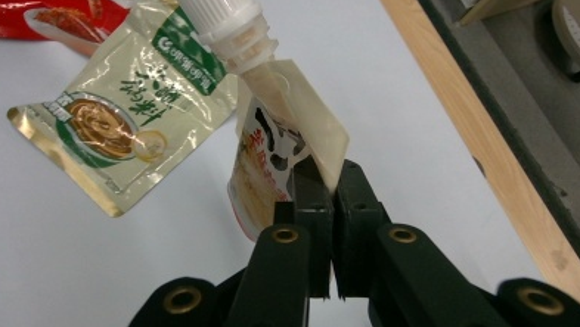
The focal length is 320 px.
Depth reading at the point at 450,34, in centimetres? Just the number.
135.1
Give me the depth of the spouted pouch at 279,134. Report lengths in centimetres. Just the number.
10.8
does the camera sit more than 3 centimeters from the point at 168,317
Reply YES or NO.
YES
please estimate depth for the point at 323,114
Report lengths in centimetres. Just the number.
9.3
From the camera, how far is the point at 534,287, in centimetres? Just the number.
5.6
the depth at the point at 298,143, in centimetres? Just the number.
10.0
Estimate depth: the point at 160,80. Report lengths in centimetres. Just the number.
30.0
